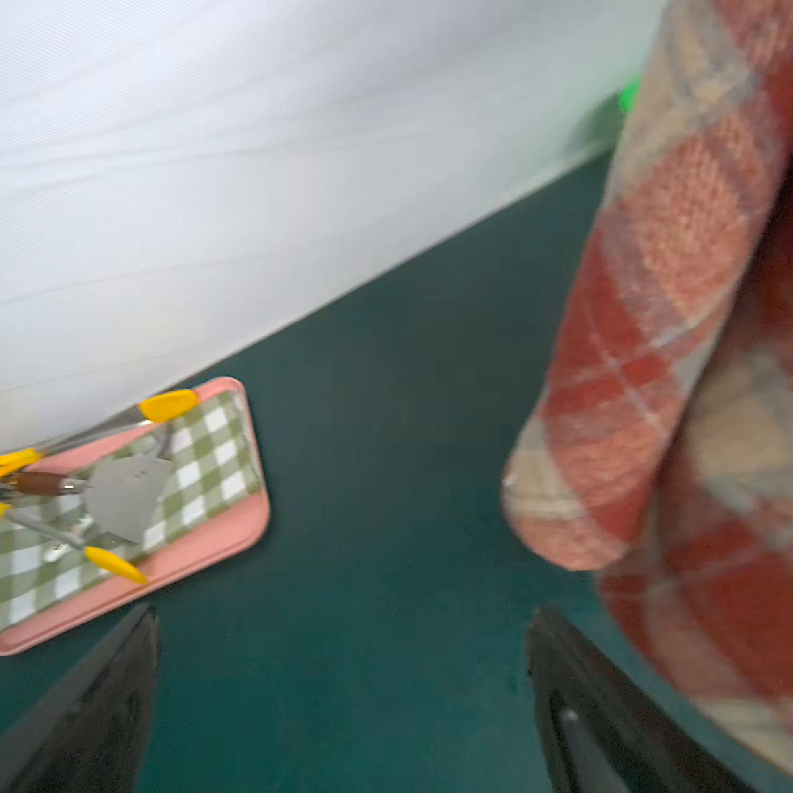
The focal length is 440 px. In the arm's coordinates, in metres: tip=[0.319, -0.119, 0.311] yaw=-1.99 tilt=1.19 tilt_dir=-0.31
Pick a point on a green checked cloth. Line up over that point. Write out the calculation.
Green checked cloth: pixel (216, 477)
Where the gripper would land: (455, 742)
Error right in the image ≈ -0.220 m
Error up in the image ≈ 0.217 m
Image right, in the arm's axes = (cos(yaw), sin(yaw)) = (cos(-1.99), sin(-1.99)) = (-0.407, -0.913)
Image up, in the arm's axes = (-sin(yaw), cos(yaw)) = (0.913, -0.407)
Move = error right * image right + error up * image up = -0.220 * (-0.407, -0.913) + 0.217 * (0.913, -0.407) = (0.288, 0.113) m
New position = tip + move = (0.319, -0.119) + (0.288, 0.113) = (0.607, -0.006) m
Distance to move = sqrt(0.288^2 + 0.113^2) = 0.309 m
Lined up to begin with (within 0.02 m)? 0.309 >= 0.02, so no
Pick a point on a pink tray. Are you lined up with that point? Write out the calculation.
Pink tray: pixel (234, 530)
Where the gripper would land: (455, 742)
Error right in the image ≈ -0.194 m
Error up in the image ≈ 0.163 m
Image right, in the arm's axes = (cos(yaw), sin(yaw)) = (cos(-1.99), sin(-1.99)) = (-0.407, -0.913)
Image up, in the arm's axes = (-sin(yaw), cos(yaw)) = (0.913, -0.407)
Move = error right * image right + error up * image up = -0.194 * (-0.407, -0.913) + 0.163 * (0.913, -0.407) = (0.228, 0.111) m
New position = tip + move = (0.319, -0.119) + (0.228, 0.111) = (0.547, -0.008) m
Distance to move = sqrt(0.228^2 + 0.111^2) = 0.254 m
Lined up (within 0.02 m)? 0.254 >= 0.02, so no
